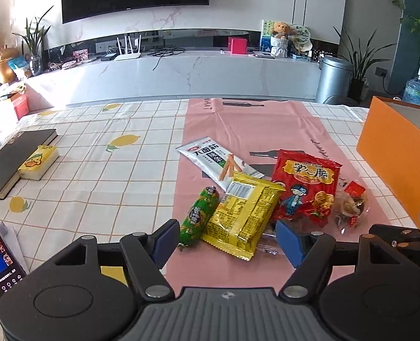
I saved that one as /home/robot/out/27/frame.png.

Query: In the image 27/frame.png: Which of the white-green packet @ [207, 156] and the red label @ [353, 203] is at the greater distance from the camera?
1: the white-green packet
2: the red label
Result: 1: the white-green packet
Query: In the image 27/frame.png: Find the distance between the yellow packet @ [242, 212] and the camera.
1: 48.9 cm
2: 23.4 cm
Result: 2: 23.4 cm
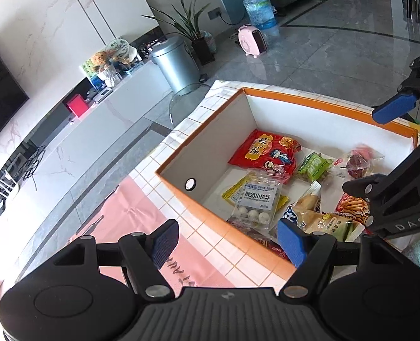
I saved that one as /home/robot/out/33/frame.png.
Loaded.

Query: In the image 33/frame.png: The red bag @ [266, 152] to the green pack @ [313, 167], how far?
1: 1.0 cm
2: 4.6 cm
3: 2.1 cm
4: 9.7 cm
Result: 4: 9.7 cm
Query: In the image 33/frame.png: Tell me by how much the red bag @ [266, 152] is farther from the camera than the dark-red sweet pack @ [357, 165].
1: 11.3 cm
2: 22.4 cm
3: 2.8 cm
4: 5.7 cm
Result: 1: 11.3 cm
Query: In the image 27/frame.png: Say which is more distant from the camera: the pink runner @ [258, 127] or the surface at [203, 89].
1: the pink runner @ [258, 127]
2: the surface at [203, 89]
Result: 2: the surface at [203, 89]
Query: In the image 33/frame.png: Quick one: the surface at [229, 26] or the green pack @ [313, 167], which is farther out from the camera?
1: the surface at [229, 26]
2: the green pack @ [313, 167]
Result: 1: the surface at [229, 26]
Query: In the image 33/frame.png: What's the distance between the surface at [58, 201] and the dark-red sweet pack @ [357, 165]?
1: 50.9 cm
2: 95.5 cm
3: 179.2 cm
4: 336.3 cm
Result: 3: 179.2 cm
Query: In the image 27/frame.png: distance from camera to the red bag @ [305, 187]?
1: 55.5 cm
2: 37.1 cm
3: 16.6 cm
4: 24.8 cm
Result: 4: 24.8 cm
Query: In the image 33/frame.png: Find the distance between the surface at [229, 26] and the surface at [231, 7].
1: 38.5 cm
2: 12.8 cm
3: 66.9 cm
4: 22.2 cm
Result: 4: 22.2 cm
